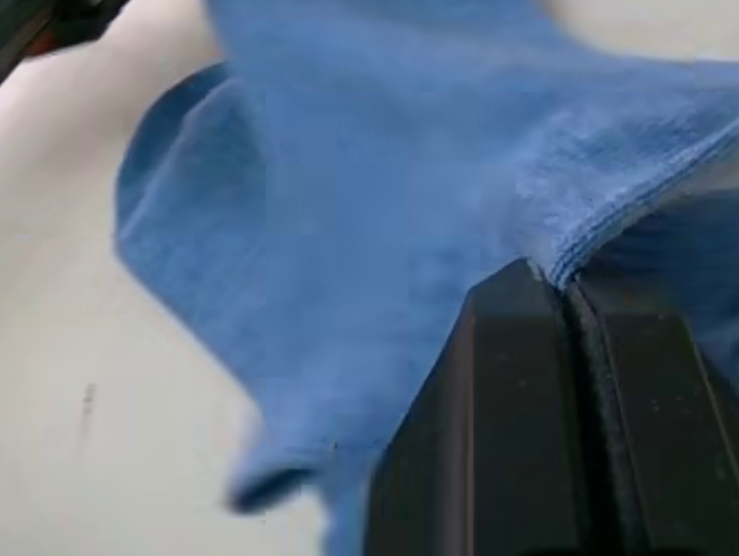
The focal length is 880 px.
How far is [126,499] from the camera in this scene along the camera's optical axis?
0.22m

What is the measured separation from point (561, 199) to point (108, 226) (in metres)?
0.21

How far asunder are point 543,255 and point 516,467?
0.115ft

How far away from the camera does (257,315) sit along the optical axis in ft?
0.68

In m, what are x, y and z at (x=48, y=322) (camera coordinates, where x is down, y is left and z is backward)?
(0.013, 0.097, -0.281)

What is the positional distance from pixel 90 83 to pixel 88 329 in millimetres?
122

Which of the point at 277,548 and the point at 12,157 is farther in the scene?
the point at 12,157

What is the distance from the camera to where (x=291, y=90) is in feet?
0.65

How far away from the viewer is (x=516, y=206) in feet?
0.36

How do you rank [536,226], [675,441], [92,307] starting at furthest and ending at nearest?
[92,307] → [536,226] → [675,441]

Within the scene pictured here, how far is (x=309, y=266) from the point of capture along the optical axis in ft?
0.63

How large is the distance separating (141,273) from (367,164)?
9.5 cm

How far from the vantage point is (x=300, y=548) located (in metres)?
0.18

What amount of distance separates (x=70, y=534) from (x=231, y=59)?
12.2cm

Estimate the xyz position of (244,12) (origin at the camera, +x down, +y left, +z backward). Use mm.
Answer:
(-66, 31, -216)

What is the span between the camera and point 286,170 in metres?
0.20

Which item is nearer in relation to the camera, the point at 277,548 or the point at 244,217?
the point at 277,548

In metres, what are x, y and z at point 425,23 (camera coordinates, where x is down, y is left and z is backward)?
(-0.060, -0.013, -0.201)

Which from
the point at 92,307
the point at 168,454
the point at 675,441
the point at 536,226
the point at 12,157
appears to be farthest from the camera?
the point at 12,157

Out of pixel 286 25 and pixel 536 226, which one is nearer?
pixel 536 226

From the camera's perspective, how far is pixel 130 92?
32.1cm

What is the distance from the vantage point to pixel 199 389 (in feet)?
0.73
